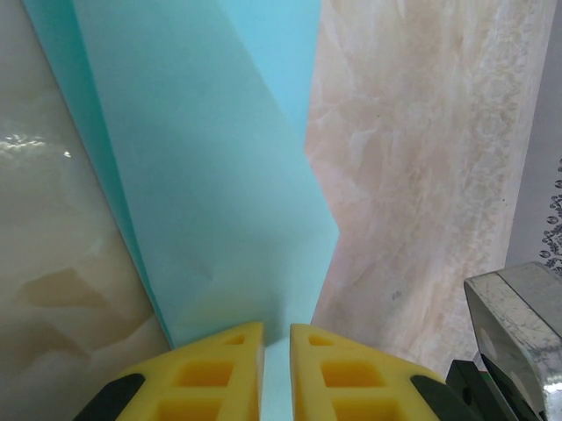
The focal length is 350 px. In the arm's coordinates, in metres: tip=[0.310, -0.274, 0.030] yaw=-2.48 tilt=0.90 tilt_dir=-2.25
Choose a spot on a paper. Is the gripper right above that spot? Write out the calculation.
Paper: pixel (194, 140)
Going straight down, the gripper lands at: (253, 326)
Gap right in the image ≈ -0.013 m
Gap up in the image ≈ 0.053 m
Image right, in the arm's axes = (cos(yaw), sin(yaw)) = (cos(-2.48), sin(-2.48)) = (-0.789, -0.614)
Image up, in the arm's axes = (-sin(yaw), cos(yaw)) = (0.614, -0.789)
Move = gap right · image right + gap up · image up = -0.013 · (-0.789, -0.614) + 0.053 · (0.614, -0.789) = (0.043, -0.034) m
Goal = tip + move = (0.310, -0.274) + (0.043, -0.034) = (0.353, -0.308) m
Distance to move = √(0.043² + (-0.034)²) = 0.055 m
Lined up (within 0.02 m)? 0.055 ≥ 0.02, so no
